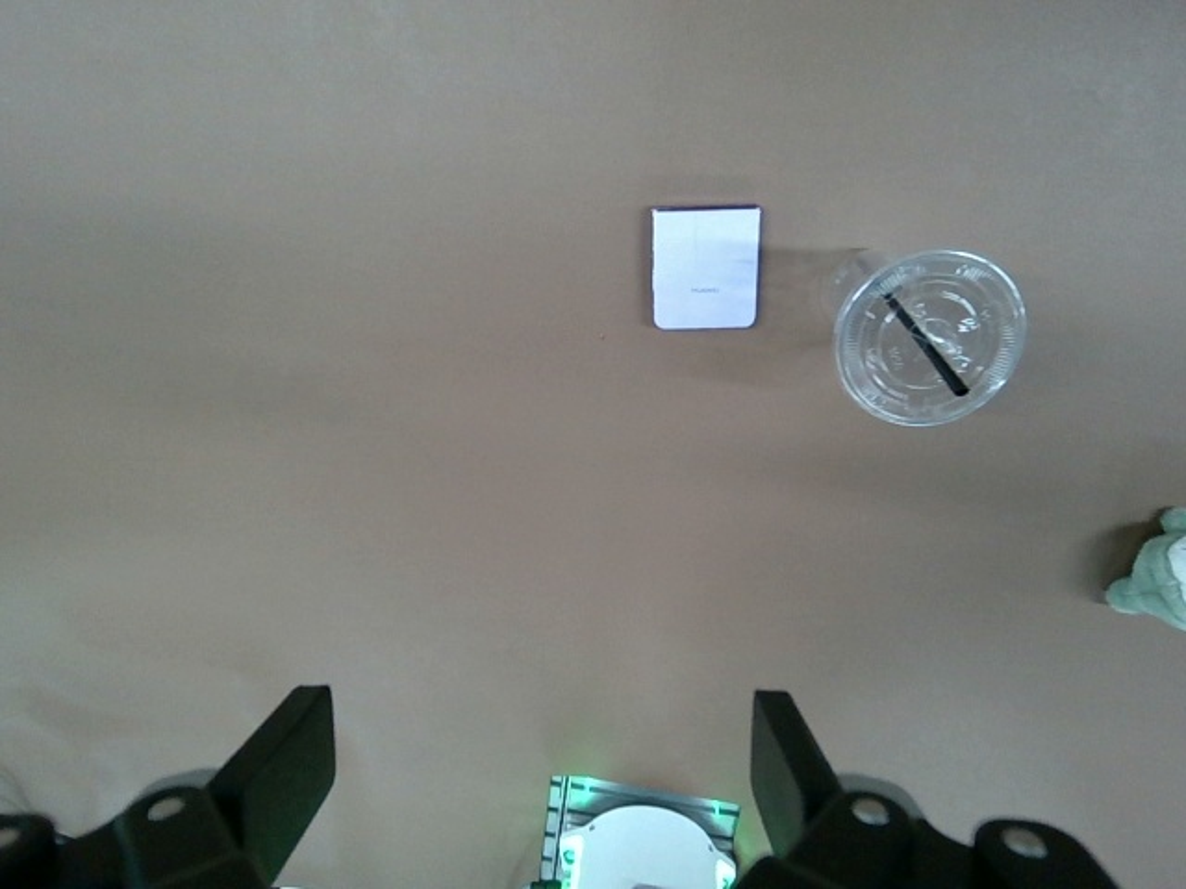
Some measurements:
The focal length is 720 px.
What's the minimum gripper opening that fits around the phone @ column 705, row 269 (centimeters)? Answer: approximately 7.7 cm
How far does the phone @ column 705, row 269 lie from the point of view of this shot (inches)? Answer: approximately 20.1 in
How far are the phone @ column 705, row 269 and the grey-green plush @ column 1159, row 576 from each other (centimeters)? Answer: approximately 40.8 cm
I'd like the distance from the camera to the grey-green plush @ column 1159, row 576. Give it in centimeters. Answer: approximately 52.8 cm
